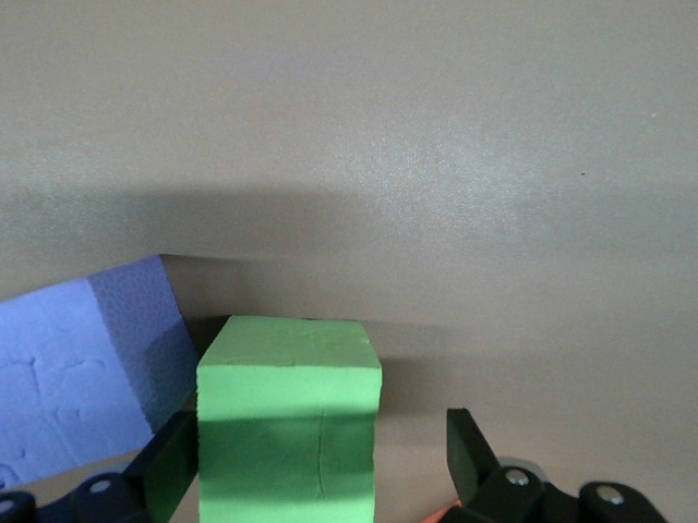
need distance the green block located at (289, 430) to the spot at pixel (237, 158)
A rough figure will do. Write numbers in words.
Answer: eleven centimetres
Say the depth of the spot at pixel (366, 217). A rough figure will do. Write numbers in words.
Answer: nineteen centimetres
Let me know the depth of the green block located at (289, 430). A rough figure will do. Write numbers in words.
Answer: fourteen centimetres
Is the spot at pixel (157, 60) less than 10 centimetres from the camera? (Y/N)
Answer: N
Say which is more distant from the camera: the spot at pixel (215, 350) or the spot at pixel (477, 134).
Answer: the spot at pixel (477, 134)
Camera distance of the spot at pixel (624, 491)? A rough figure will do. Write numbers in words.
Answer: nine centimetres
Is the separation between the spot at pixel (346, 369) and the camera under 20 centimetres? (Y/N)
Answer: Y
